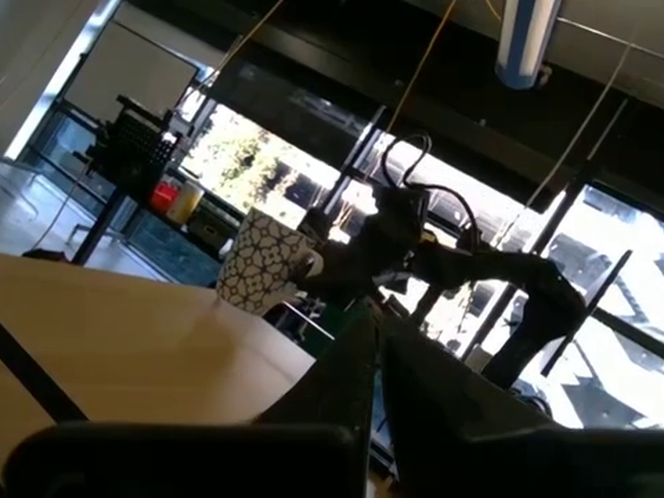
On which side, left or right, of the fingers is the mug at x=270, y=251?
Left
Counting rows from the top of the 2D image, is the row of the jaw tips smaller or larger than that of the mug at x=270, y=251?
Larger
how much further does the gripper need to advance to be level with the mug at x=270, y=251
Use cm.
36.0 centimeters
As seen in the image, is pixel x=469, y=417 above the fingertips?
No
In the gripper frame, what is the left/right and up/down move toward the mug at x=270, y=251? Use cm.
7.8 centimeters left, 10.7 centimeters down
